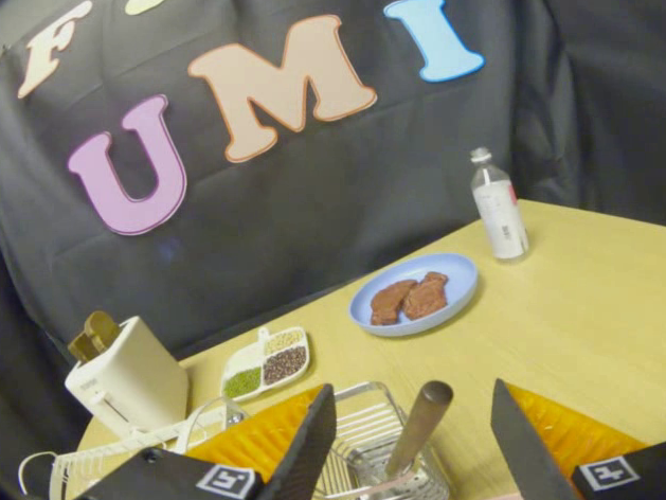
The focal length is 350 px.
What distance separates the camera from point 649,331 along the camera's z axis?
8.75 inches

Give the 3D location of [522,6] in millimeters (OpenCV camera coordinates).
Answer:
(487, -852, 663)

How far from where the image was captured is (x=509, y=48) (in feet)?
2.25

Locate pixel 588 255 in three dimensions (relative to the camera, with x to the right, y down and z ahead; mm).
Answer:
(368, 8, 406)

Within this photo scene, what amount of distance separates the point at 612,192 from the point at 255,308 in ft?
3.59

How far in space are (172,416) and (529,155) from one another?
3.343 ft

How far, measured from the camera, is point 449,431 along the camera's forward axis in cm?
25.8

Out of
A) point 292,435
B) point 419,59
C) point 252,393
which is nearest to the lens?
point 292,435

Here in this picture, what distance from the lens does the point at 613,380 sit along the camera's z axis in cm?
20.3

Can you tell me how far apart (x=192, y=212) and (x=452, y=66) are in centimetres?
74.7

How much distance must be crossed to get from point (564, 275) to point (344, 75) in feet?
2.22

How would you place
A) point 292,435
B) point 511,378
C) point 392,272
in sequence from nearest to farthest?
point 292,435
point 511,378
point 392,272

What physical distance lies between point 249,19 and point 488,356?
0.92m

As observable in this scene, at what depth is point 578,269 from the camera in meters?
0.39

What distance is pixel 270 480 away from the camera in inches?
2.92

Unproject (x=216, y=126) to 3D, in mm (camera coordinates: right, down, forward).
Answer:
(-277, -311, 707)

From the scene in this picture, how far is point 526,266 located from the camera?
1.545 ft

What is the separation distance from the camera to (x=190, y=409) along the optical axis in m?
0.47

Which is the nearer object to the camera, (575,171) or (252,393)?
(252,393)

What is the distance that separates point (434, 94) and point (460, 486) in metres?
0.87

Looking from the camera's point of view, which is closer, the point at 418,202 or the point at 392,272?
the point at 392,272

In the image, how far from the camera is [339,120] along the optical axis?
75.2 centimetres

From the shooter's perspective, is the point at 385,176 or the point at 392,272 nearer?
the point at 392,272
